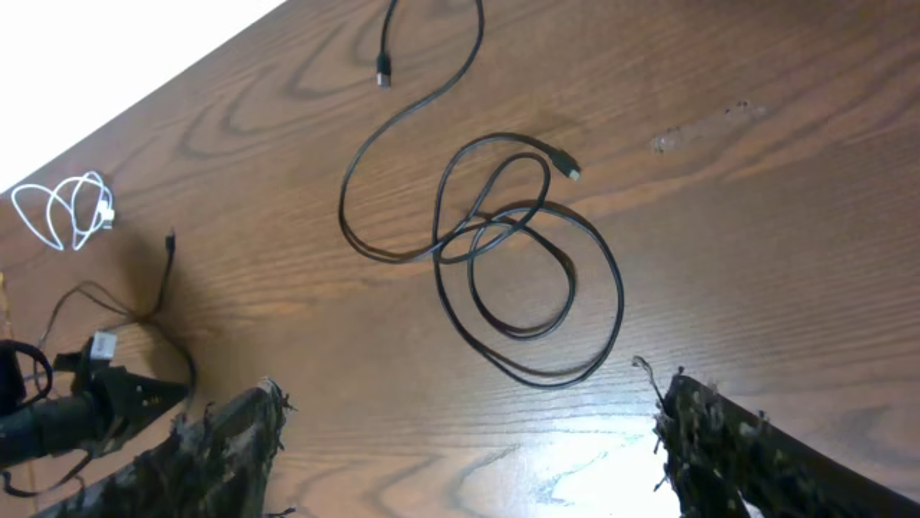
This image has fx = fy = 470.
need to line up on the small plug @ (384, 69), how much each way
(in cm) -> 7.5 left / 4.7 up
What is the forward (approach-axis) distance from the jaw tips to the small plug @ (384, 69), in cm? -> 43.7
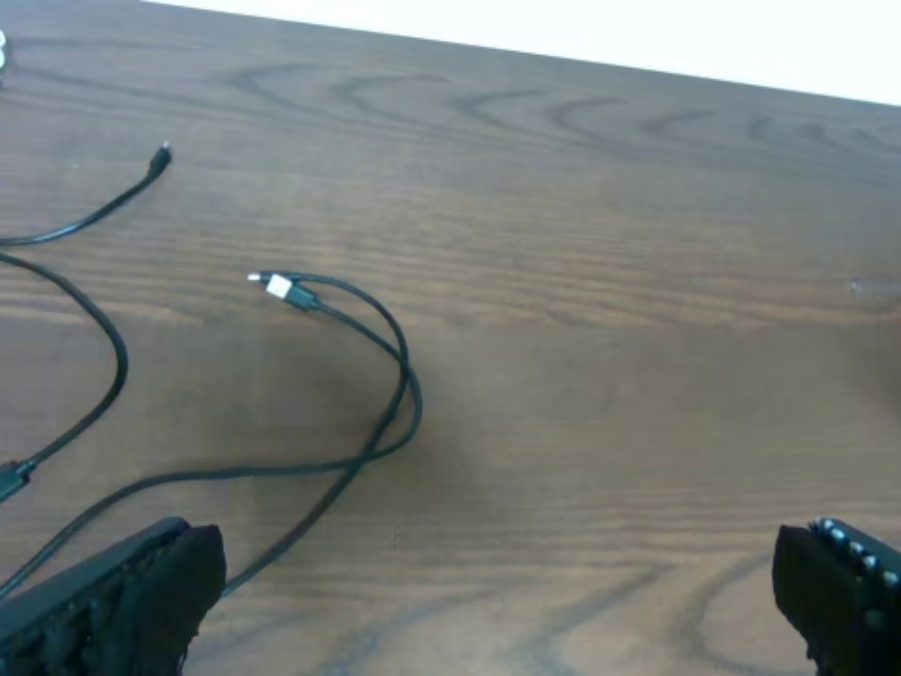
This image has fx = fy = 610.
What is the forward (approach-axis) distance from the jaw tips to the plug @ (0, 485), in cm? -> 17.3
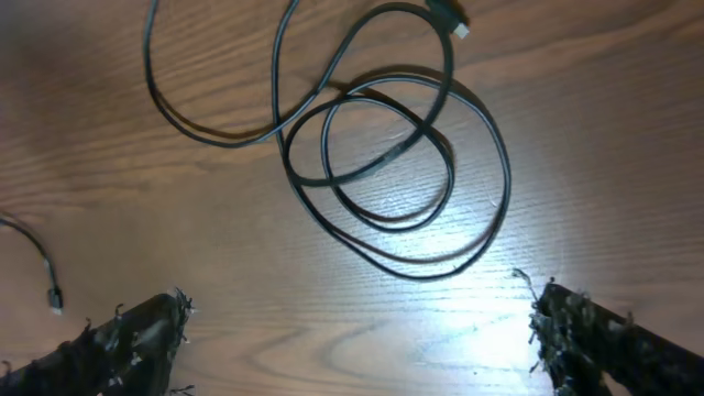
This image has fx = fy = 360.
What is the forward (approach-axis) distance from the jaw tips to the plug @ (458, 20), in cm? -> 17.5
